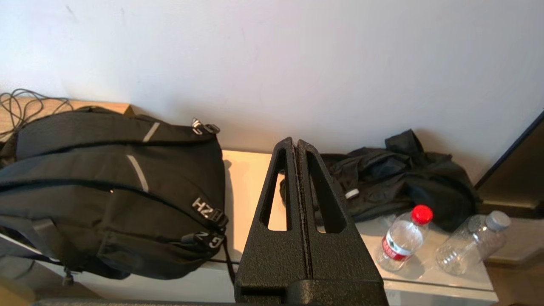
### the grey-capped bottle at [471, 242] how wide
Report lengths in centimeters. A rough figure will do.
8

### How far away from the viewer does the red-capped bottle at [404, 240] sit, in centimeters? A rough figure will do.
52

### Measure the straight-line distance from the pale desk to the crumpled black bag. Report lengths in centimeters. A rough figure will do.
41

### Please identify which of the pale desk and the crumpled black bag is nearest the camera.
crumpled black bag

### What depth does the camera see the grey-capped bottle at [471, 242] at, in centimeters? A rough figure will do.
54

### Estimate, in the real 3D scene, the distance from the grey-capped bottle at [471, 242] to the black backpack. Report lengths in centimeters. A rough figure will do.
69

